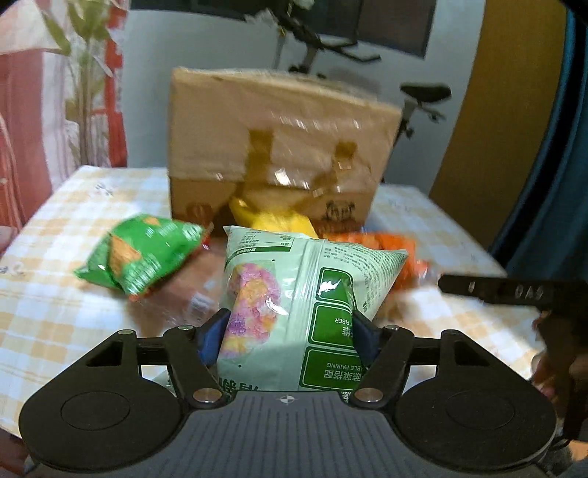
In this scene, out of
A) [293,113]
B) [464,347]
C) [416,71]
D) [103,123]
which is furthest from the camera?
[416,71]

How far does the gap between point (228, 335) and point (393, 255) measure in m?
0.114

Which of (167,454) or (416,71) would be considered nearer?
(167,454)

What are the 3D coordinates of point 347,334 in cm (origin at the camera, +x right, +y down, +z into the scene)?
(2.7, 3.9, 11.7)

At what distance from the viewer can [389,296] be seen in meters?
0.339

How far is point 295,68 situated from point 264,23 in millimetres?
476

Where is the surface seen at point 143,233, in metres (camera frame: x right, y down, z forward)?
(-0.147, -0.015, 0.253)

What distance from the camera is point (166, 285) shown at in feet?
0.785

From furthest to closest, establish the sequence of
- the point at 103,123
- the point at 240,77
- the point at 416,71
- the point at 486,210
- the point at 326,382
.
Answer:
the point at 416,71
the point at 486,210
the point at 103,123
the point at 240,77
the point at 326,382

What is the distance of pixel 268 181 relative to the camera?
33.8 cm

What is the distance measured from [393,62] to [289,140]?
4.442 feet

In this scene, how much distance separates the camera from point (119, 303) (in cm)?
25.8

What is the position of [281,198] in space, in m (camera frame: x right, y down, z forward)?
(-0.009, -0.065, 0.352)

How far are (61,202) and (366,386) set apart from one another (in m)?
0.565

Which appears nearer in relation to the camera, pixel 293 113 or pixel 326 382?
pixel 326 382

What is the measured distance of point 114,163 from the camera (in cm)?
70.3

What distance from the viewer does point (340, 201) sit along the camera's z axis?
15.20 inches

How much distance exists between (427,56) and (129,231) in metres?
1.560

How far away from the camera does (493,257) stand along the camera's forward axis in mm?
788

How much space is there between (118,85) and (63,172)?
13.65 inches

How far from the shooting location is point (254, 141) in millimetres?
306

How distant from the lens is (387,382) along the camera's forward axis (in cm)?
6.4

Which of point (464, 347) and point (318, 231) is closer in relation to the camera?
point (464, 347)
